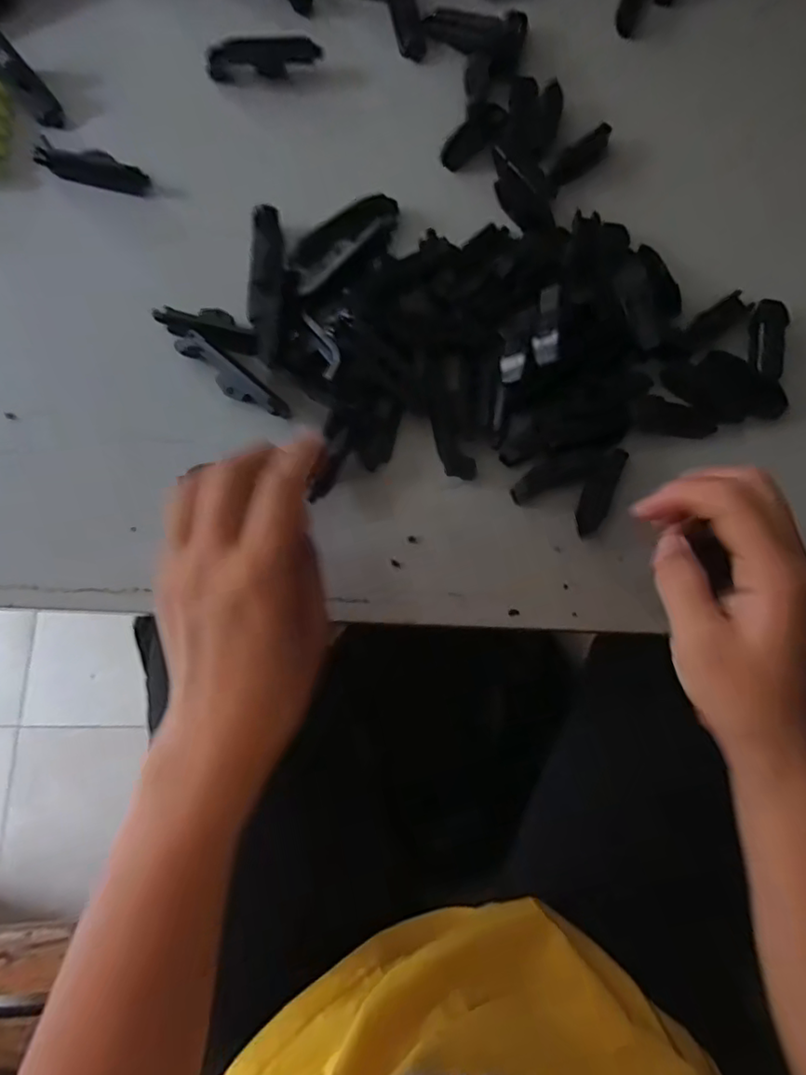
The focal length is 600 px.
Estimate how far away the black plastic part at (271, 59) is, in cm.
38.9
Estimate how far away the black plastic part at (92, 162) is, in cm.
36.9
